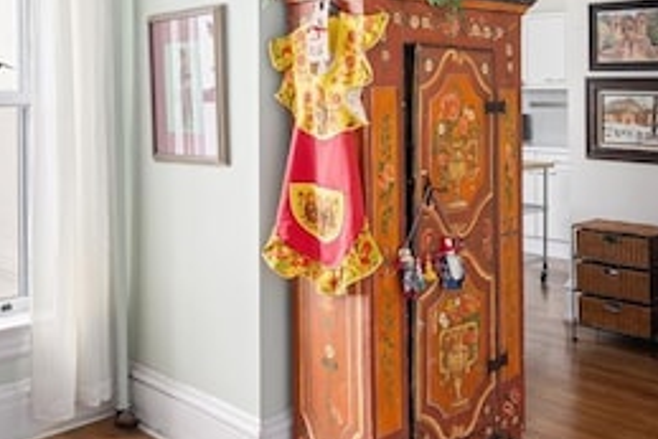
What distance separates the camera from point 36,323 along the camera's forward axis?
3.35m

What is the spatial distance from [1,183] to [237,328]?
4.08ft

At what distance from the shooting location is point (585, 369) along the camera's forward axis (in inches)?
167

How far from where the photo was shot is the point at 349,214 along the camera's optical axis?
2.62 metres

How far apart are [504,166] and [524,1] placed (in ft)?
2.06

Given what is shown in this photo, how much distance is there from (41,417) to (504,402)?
73.2 inches

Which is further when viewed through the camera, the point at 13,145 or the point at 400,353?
the point at 13,145

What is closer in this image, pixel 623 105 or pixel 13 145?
pixel 13 145

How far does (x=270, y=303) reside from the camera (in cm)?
299

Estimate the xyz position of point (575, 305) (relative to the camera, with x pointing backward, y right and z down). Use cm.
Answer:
(-484, 145, 50)

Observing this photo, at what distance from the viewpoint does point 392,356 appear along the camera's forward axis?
2.77 meters

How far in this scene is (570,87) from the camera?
536 cm

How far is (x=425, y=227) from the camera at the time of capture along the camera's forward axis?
9.19 ft

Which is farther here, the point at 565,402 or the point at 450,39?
the point at 565,402

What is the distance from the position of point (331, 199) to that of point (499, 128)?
0.79 meters

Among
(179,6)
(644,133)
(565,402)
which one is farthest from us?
(644,133)

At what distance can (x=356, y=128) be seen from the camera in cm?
261

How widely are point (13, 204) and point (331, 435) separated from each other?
170 centimetres

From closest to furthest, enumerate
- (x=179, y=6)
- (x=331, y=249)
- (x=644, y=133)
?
(x=331, y=249) < (x=179, y=6) < (x=644, y=133)

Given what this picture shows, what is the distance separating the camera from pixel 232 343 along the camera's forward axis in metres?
3.10

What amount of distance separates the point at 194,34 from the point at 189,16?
8 cm

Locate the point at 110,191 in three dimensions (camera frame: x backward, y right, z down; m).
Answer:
(-3.50, -0.93, -0.13)

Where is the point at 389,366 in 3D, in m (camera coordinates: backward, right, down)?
(-2.76, 0.20, 0.49)
